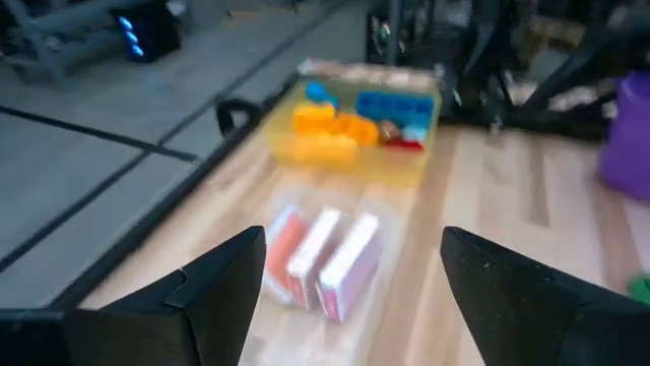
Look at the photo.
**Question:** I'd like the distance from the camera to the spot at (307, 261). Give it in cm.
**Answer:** Maybe 31.7 cm.

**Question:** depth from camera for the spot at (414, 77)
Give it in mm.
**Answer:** About 763 mm from the camera.

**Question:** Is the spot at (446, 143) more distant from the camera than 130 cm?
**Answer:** Nope.

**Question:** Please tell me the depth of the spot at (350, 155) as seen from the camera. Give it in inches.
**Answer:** 18.7 in.

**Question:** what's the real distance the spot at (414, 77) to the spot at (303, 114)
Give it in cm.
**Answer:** My estimate is 36.1 cm.

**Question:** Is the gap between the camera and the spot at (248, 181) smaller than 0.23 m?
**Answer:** Nope.

